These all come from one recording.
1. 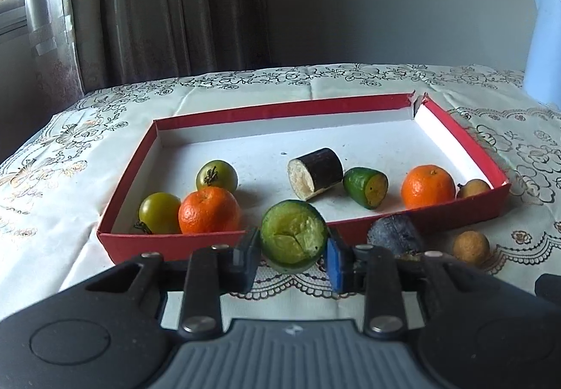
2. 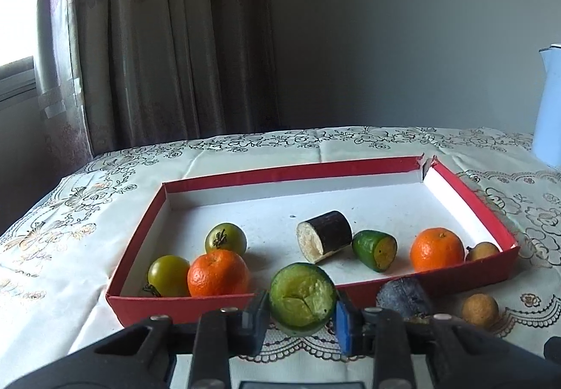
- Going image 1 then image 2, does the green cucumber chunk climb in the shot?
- No
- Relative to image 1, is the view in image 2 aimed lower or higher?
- Higher
